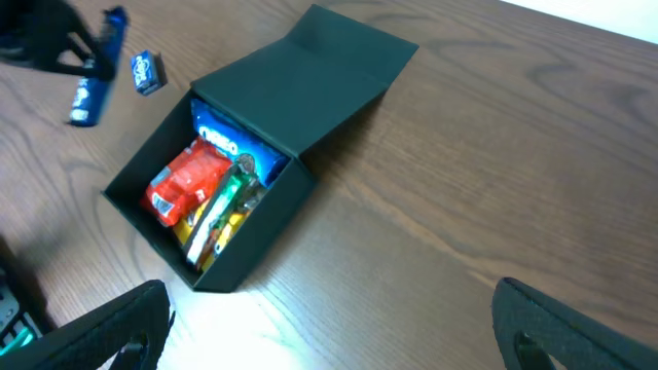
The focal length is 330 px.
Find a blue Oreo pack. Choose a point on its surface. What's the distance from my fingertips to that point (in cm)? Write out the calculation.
Where the fingertips would meet: at (325, 305), depth ≈ 9.5 cm
Blue Oreo pack: at (241, 145), depth ≈ 39.9 cm
Forward = object depth - fingertip depth = 39.9 - 9.5 = 30.4 cm
Right of the fingertips ≈ -10.1 cm
Down from the fingertips ≈ -8.0 cm
Straight-line distance = √(forward² + right² + down²) = √(30.4² + (-10.1)² + (-8.0)²) = 33.0 cm
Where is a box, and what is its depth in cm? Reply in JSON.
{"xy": [298, 86], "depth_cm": 45.0}
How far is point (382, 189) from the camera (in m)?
0.415
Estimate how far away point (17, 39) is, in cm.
25.8
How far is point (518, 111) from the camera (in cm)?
40.5
